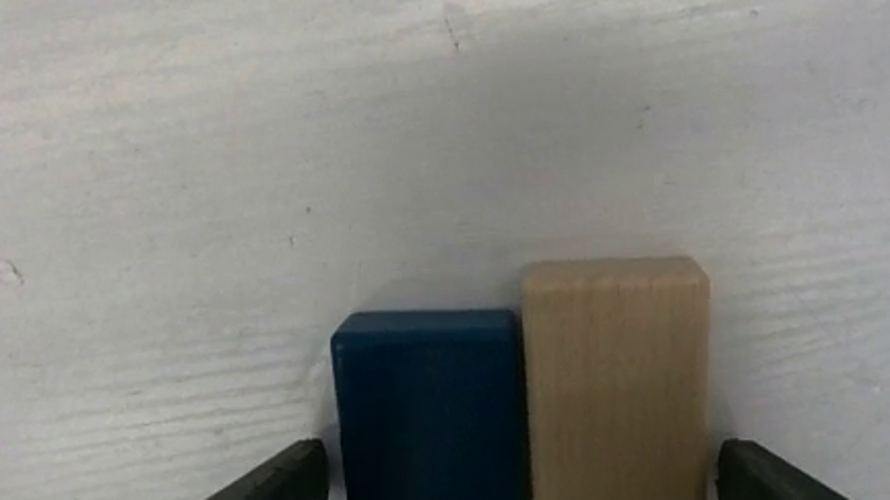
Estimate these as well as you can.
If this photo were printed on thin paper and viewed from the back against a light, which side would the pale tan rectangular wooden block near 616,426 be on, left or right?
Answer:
left
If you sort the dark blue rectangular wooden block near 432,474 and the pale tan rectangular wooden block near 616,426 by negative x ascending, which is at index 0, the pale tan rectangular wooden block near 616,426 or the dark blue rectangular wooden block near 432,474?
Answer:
the pale tan rectangular wooden block
